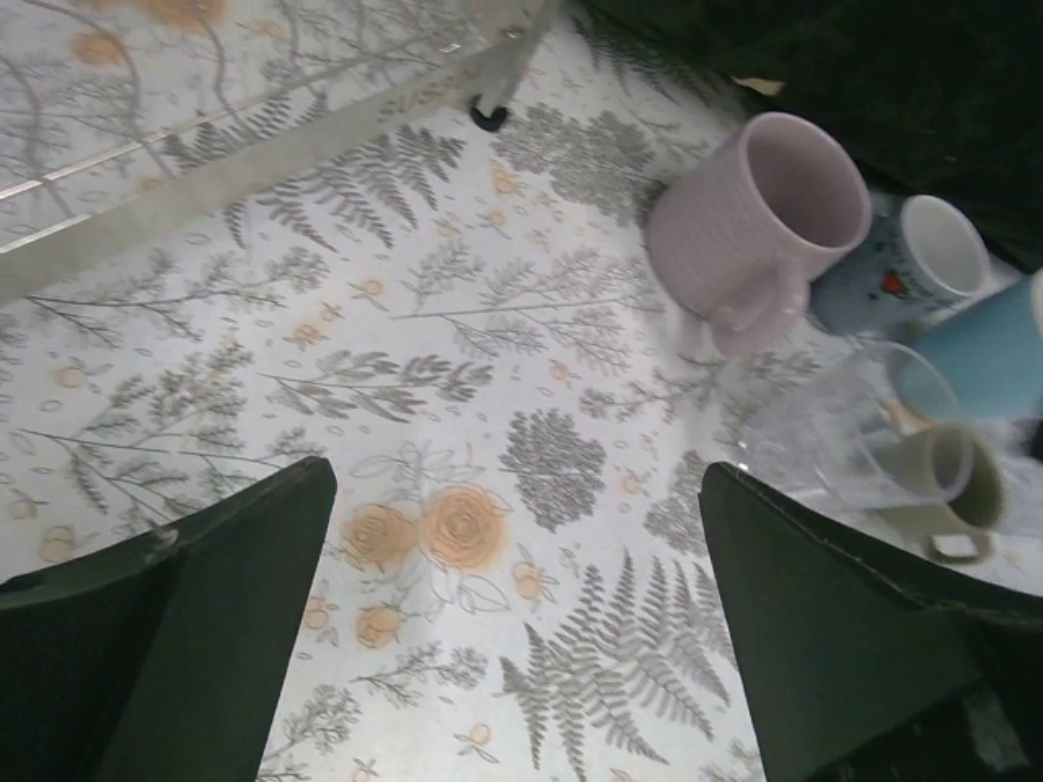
Q1. The light blue mug at 986,349 and the lilac-pink mug at 747,235: which one is nearer to the camera? Return JSON.
A1. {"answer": "lilac-pink mug"}

Q2. Looking at this photo, what's the depth of the dish rack in inches? Return JSON.
A2. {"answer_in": 12.0}

Q3. Let's figure out how wide the lilac-pink mug at 747,235 is. (in inches) Return JSON.
A3. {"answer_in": 3.5}

